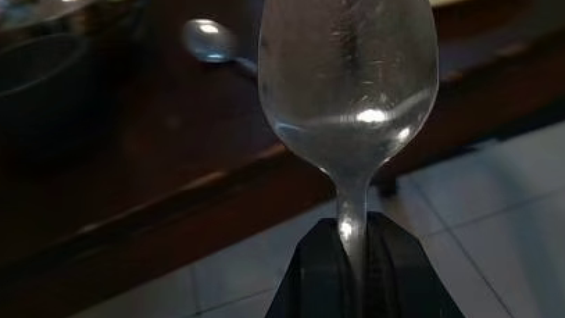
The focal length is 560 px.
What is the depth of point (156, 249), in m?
0.33
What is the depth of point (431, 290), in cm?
8.0
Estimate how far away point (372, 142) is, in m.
0.12
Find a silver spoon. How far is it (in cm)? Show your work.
Position in the image: (347, 32)
Endpoints: (265, 115), (423, 121)
Size in the image = sqrt((423 - 265)^2 + (121 - 115)^2) = 158 px
Physical size: about 3.6 cm
Distance = focal length * physical size / size in the image = 560 * 3.6 / 158 = 12.8 cm
